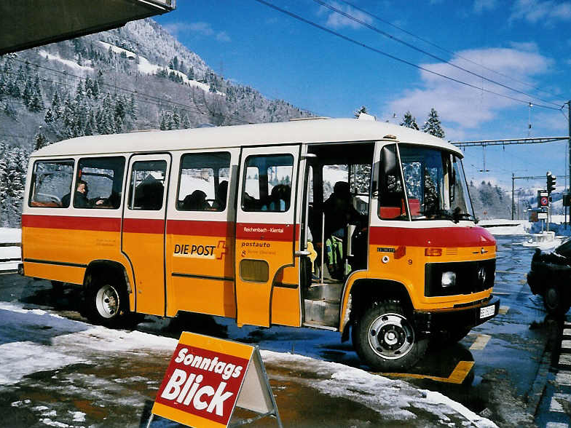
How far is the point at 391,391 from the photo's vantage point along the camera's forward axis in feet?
20.2

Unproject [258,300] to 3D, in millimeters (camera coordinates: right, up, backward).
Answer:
(-354, -1157, -7732)

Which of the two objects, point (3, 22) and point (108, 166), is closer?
point (3, 22)

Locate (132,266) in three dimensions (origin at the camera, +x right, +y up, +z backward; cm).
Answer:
(-237, -82, -894)

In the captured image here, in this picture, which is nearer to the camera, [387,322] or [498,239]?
[387,322]

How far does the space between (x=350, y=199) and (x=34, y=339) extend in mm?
5026

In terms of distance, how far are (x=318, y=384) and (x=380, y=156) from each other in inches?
109

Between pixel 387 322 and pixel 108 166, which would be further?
pixel 108 166

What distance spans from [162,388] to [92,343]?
387cm

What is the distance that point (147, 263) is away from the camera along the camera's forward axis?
8783 mm

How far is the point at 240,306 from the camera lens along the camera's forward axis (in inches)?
311

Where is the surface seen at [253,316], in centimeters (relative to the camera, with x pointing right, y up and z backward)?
(-44, -138, -779)

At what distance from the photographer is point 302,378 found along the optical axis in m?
6.62

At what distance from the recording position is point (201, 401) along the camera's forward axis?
4.50 m

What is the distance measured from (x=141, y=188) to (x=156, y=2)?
393 centimetres

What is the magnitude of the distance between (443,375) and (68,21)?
5936mm

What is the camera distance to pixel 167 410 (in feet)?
15.1

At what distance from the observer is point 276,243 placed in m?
7.56

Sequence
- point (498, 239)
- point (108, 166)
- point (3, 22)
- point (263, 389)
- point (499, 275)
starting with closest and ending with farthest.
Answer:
point (263, 389) → point (3, 22) → point (108, 166) → point (499, 275) → point (498, 239)

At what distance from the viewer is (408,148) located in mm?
7334

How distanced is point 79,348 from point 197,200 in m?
2.61

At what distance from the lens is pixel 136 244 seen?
8.90m

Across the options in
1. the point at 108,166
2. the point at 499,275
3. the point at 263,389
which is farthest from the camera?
the point at 499,275
